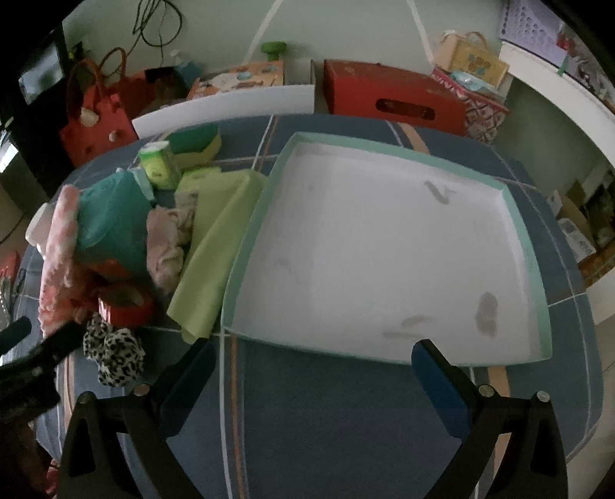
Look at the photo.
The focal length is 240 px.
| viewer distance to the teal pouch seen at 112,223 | 13 cm |
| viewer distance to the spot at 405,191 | 24 cm |
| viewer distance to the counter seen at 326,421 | 14 cm |
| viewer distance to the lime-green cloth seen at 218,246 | 19 cm |
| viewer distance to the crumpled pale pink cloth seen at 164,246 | 16 cm |
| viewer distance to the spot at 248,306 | 18 cm |
